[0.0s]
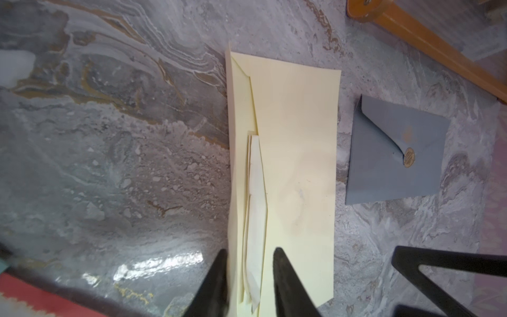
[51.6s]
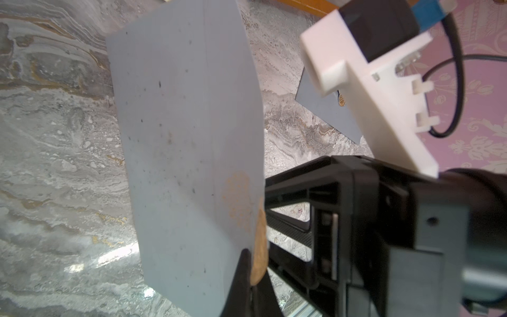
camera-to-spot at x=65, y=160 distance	0.144 metres
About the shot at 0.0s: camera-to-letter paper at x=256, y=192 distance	0.141 metres
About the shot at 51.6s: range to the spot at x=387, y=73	0.088 metres
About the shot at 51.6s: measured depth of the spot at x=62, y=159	0.143 metres
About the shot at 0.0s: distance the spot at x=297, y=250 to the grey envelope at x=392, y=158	0.164 metres
